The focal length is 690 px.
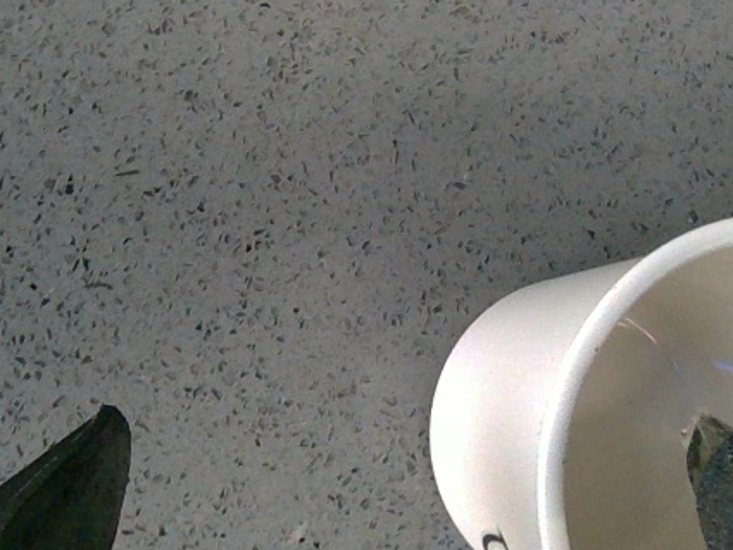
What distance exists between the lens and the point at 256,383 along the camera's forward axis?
0.18 meters

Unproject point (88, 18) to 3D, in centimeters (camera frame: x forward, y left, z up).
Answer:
(18.8, 7.7, 7.1)

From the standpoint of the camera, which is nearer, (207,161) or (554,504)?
(554,504)

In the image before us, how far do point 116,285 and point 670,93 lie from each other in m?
0.18

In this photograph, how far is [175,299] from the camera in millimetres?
183

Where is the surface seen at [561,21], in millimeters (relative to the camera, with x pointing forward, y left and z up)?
(215, -60, 78)

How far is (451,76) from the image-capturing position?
0.674 feet

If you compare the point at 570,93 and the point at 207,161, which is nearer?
the point at 207,161

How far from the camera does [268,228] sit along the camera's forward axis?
0.623 feet

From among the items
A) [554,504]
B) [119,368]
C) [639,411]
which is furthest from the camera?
[639,411]

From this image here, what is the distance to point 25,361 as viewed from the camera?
174mm

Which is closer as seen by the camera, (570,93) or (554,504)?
(554,504)

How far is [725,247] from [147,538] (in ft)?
0.49

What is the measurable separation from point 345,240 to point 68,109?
0.08m

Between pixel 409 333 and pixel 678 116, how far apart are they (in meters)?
0.11

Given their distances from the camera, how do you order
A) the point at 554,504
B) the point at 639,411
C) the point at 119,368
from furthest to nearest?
the point at 639,411 → the point at 119,368 → the point at 554,504

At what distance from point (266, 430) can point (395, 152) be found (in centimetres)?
8.6

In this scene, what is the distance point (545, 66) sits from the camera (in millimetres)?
212

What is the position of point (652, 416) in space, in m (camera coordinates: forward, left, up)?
(0.200, -0.082, -0.041)

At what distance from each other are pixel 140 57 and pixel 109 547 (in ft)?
0.46

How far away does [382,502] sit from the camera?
187 mm

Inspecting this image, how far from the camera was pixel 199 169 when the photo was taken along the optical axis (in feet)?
0.62

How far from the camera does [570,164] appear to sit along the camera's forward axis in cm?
21.0
